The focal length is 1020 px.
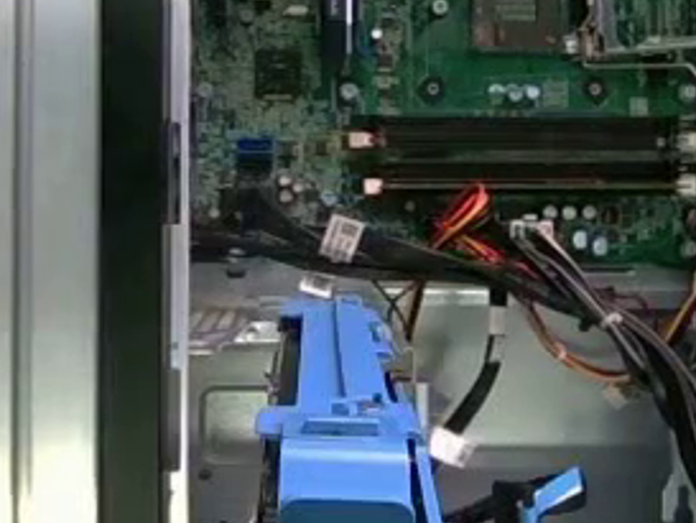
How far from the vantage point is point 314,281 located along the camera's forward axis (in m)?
0.415

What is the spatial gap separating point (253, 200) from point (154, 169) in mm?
111

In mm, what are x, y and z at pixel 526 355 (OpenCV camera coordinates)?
(83, 44, 491)

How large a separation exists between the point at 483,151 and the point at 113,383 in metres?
0.219

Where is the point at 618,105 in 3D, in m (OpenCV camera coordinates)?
(0.124, -0.072, 0.471)

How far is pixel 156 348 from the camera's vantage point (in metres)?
0.304

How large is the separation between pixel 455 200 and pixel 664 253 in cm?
11.4

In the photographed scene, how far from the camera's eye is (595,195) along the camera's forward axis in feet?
1.535

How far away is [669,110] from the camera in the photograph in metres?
0.471

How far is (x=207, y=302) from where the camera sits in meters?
0.468

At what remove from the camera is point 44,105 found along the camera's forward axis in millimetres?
468

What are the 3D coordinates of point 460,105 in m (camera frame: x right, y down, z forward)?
(0.051, -0.072, 0.466)

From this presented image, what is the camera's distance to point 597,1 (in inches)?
18.10

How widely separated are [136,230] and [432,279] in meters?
0.142

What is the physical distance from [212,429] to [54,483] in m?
0.079

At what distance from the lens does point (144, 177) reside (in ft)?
0.996

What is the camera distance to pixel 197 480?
0.478 m

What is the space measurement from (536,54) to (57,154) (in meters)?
0.229
